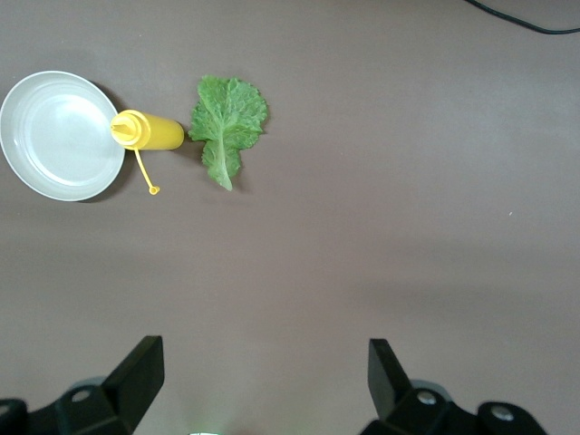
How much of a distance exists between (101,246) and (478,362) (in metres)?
0.70

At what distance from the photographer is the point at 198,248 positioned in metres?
0.60

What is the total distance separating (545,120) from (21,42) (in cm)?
82.3

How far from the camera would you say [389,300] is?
60.6cm

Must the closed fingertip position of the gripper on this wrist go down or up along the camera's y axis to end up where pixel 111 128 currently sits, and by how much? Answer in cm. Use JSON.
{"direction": "up", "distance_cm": 16.5}

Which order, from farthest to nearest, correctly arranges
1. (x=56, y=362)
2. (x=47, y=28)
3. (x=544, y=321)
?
1. (x=56, y=362)
2. (x=544, y=321)
3. (x=47, y=28)

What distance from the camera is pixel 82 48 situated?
54.0 cm

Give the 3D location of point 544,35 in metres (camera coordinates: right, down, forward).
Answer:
(0.374, -0.272, 0.516)

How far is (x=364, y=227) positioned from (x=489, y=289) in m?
0.24

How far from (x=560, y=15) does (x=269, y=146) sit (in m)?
0.47

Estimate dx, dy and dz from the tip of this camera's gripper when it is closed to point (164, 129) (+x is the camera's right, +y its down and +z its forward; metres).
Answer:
(-0.167, -0.185, 0.321)

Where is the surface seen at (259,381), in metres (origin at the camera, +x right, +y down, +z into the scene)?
(-0.061, 0.302, 0.647)

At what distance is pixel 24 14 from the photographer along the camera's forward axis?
53.4 cm

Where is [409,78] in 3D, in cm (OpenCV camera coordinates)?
(17.9, -21.5, 53.4)

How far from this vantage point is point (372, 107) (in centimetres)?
54.4

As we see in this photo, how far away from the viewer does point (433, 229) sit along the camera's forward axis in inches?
22.81

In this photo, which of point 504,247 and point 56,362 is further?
point 56,362

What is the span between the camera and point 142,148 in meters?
0.44

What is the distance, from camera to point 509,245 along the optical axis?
0.58m

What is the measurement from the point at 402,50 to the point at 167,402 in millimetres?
741

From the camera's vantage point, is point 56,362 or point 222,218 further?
point 56,362

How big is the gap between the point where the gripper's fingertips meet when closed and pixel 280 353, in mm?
505

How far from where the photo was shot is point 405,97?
0.54 m

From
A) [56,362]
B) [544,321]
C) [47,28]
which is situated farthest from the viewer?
[56,362]

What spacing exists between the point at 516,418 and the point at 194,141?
1.801 feet

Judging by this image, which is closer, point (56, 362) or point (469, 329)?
point (469, 329)

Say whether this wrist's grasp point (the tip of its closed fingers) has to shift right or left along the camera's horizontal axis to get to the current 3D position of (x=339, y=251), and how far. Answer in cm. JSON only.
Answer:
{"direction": "right", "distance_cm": 9.0}
